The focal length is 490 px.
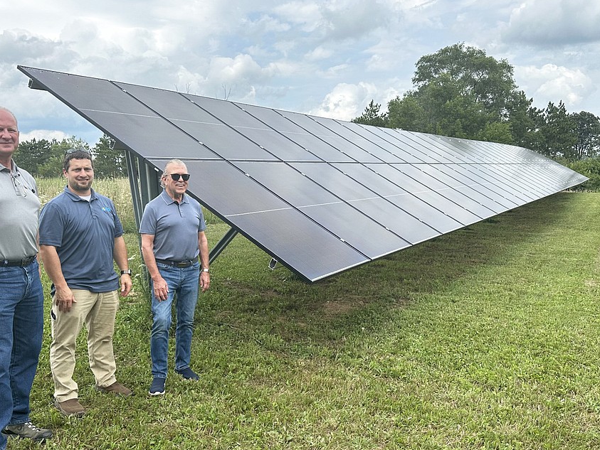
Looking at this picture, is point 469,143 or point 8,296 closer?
point 8,296

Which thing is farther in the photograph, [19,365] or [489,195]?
[489,195]

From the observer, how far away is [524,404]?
4634mm

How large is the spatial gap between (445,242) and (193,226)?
10601mm

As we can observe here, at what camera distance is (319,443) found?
3.91 meters

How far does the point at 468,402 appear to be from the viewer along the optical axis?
463 cm

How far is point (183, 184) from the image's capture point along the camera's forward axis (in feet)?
15.3

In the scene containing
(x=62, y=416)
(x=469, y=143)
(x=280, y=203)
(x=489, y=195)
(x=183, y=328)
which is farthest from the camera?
(x=469, y=143)

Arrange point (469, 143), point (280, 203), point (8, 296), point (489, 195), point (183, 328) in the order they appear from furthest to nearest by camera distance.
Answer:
point (469, 143) > point (489, 195) > point (280, 203) > point (183, 328) > point (8, 296)

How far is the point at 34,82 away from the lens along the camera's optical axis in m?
6.05

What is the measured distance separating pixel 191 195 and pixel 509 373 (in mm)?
3902

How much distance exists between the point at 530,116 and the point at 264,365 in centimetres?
6339

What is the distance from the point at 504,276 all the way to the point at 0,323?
8921 millimetres

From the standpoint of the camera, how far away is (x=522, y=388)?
16.2ft

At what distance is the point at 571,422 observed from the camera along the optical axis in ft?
14.2

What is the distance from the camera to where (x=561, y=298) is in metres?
8.24

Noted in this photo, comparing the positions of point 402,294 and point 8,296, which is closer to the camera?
point 8,296

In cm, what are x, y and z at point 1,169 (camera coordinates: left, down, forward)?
(212, -39, 345)

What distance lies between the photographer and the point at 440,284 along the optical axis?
30.0 ft

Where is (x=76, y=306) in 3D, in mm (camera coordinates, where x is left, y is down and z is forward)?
(1932, 702, 4162)

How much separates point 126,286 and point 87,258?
1.41ft

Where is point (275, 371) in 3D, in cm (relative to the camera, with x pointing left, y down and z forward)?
(27, 159, 524)

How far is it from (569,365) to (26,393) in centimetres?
551
